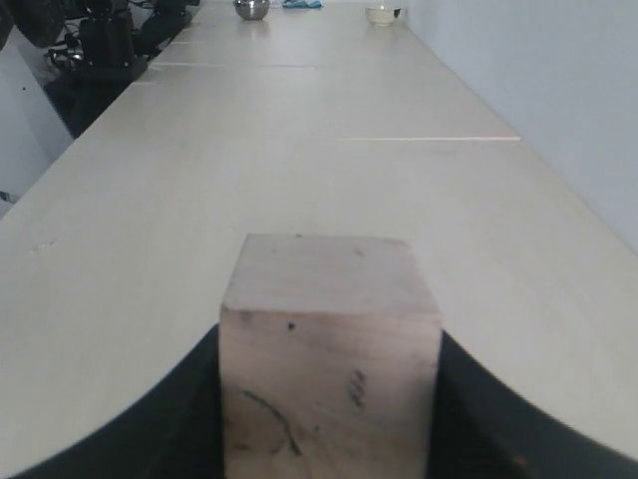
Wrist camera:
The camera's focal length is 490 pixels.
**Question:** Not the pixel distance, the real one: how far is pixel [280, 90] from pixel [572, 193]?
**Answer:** 22.0in

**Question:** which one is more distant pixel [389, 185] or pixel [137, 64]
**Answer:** pixel [137, 64]

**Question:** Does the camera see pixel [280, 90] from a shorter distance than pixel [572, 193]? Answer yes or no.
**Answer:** no

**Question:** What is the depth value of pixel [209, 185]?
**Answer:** 25.0in

